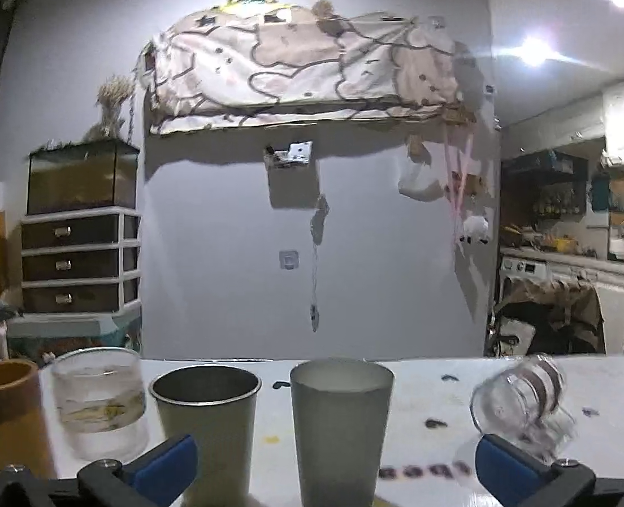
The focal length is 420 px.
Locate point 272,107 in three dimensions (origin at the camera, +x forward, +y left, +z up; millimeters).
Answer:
(1216, 119, 443)

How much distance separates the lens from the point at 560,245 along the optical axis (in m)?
2.675

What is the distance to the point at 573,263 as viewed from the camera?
7.517 ft

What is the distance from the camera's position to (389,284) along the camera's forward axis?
4.254ft

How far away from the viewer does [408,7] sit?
1253 millimetres

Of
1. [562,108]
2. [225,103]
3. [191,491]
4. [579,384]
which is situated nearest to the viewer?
[191,491]

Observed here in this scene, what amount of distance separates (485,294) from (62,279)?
1293 mm

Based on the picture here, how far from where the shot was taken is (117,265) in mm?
1055

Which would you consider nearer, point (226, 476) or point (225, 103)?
point (226, 476)

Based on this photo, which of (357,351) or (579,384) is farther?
(357,351)

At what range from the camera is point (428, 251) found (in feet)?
4.243

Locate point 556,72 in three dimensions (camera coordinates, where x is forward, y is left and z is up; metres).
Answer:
(1.966, -1.336, 1.113)

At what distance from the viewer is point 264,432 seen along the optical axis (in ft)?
1.393

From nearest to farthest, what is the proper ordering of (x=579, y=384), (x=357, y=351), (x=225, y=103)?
1. (x=579, y=384)
2. (x=225, y=103)
3. (x=357, y=351)

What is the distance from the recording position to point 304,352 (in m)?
1.295

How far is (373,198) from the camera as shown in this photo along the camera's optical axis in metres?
1.281

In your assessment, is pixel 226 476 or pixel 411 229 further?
pixel 411 229

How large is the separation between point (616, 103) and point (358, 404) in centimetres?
247.6

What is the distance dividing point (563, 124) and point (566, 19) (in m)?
1.163

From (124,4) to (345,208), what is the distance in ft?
3.585

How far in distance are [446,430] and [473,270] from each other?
0.960m

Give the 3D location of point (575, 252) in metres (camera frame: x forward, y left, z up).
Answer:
(2.653, -1.896, 0.087)

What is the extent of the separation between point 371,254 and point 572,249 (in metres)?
2.194
